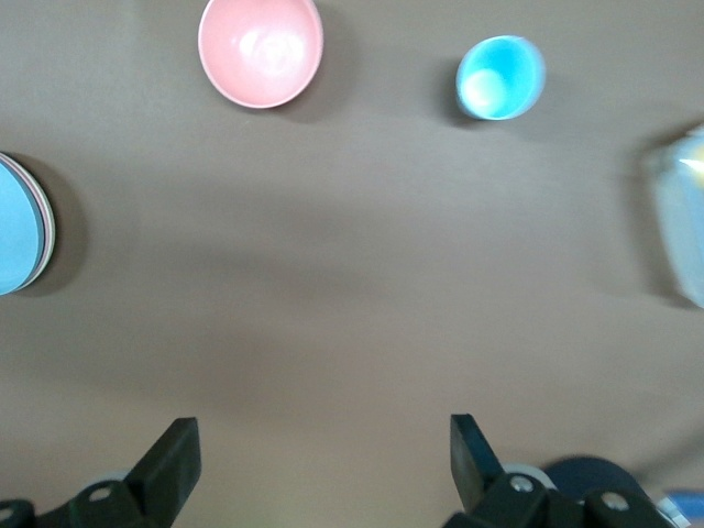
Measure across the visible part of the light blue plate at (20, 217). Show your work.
Physical size ≈ 13.6 cm
Edges: (21, 285), (22, 182)
Size in the image = √((22 − 21)² + (285 − 182)²) = 103 px
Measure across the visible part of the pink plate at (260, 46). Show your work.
Physical size ≈ 13.8 cm
Edges: (199, 53), (321, 53)
Size in the image = 321 − 199 = 122 px
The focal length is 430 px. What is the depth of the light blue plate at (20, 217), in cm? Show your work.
Depth = focal length × physical size / size in the image = 430 × 13.6 / 103 = 56.8 cm
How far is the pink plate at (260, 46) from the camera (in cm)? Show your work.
Depth = focal length × physical size / size in the image = 430 × 13.8 / 122 = 48.6 cm
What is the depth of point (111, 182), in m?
0.561
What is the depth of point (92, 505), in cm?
9.8
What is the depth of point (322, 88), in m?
0.510
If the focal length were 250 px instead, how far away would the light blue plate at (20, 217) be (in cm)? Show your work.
Depth = focal length × physical size / size in the image = 250 × 13.6 / 103 = 33.0 cm
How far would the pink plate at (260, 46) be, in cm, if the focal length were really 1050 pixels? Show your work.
Depth = focal length × physical size / size in the image = 1050 × 13.8 / 122 = 118.8 cm
